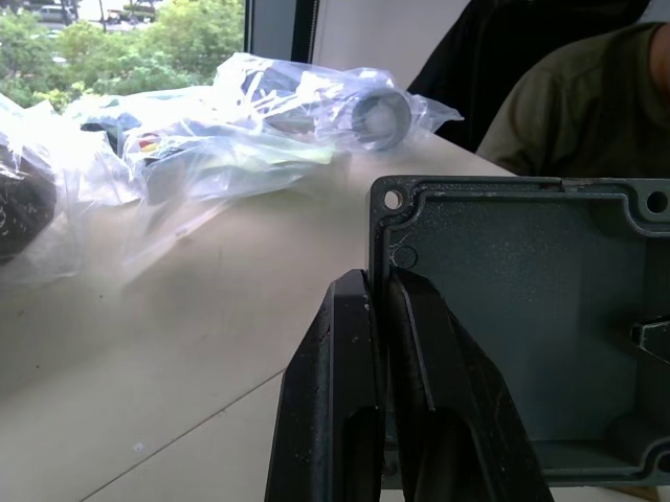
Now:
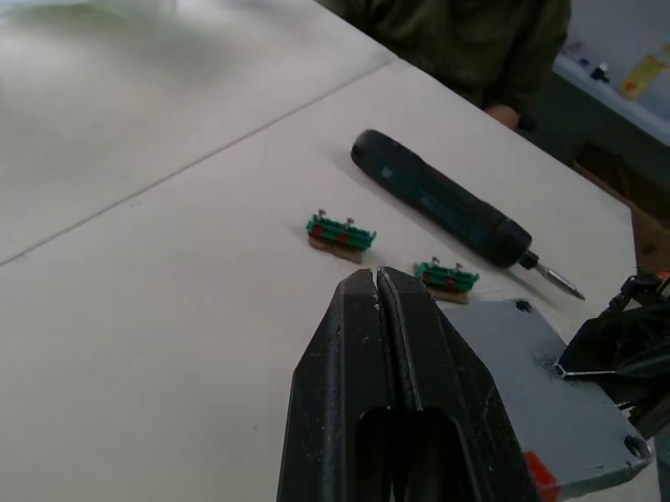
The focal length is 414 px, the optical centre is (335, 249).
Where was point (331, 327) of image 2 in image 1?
on the gripper
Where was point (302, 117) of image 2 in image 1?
hidden
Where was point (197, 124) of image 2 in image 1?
hidden
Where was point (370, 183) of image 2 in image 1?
hidden
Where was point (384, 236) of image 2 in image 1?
hidden
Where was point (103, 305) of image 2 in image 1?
hidden
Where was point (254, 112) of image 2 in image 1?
hidden
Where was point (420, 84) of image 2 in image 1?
hidden
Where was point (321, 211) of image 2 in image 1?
hidden
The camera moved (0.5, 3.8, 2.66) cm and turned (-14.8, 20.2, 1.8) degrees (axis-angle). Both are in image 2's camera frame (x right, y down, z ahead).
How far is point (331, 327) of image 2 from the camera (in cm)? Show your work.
Same point in image 1: it moves with the camera, so can't triangulate
Estimated depth ≈ 7.2 cm
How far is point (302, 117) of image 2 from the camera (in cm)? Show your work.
Same point in image 1: hidden, so can't triangulate
Estimated depth ≈ 40.4 cm
